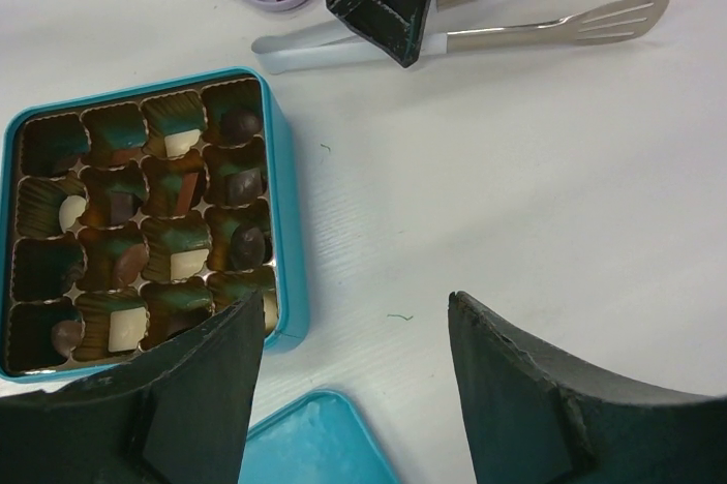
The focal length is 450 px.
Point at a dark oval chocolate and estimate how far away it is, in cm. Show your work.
Pixel: (128, 266)
Edges: (113, 287), (144, 244)
Span in the image = √((144 - 113)² + (287 - 244)²) = 53 px
Real span ≈ 3.4 cm
Distance = focal length · real span / span in the image = 450 · 3.4 / 53 = 28.9 cm
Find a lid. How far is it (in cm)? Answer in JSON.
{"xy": [311, 455], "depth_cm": 28.2}
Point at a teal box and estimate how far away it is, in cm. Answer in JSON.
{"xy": [92, 145], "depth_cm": 31.0}
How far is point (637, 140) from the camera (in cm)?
31.0
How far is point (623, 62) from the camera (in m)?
0.326
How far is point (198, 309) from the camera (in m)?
0.290
